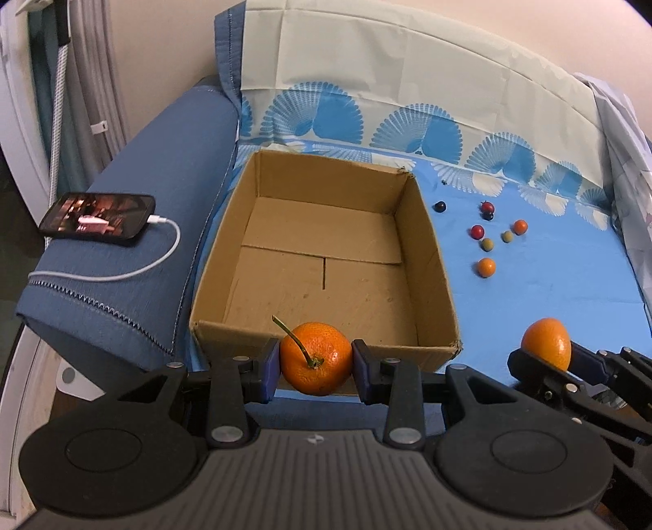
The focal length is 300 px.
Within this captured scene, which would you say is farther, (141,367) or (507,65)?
(507,65)

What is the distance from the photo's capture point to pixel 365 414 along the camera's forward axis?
36.5 cm

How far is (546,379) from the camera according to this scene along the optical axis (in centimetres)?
12.2

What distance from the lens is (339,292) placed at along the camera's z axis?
447 mm

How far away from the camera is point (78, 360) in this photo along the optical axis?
0.874 feet

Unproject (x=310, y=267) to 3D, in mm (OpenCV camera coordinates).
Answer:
(-12, -8, 472)

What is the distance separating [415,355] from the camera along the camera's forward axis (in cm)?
29.1

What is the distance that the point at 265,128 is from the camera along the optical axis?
699 mm

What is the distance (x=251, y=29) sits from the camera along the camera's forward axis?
54.3 centimetres

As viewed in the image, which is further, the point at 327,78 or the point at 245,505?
the point at 327,78

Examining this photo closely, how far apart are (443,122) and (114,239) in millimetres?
805

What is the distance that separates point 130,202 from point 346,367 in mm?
328

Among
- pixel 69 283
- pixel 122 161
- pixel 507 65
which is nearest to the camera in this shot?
pixel 69 283

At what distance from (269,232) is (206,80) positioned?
1.911ft

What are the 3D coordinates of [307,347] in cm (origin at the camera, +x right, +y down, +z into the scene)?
(-0.5, 3.3, 13.2)

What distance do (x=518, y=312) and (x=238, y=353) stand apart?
19.70 inches

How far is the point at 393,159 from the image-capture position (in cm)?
72.3

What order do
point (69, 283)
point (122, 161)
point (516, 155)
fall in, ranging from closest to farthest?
point (69, 283) → point (122, 161) → point (516, 155)

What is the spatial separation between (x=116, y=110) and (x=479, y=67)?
1136mm

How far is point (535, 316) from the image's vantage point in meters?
0.482

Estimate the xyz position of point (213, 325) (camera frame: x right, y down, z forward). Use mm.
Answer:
(-100, 51, 274)

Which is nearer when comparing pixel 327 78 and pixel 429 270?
pixel 429 270

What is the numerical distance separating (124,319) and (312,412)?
0.829 feet
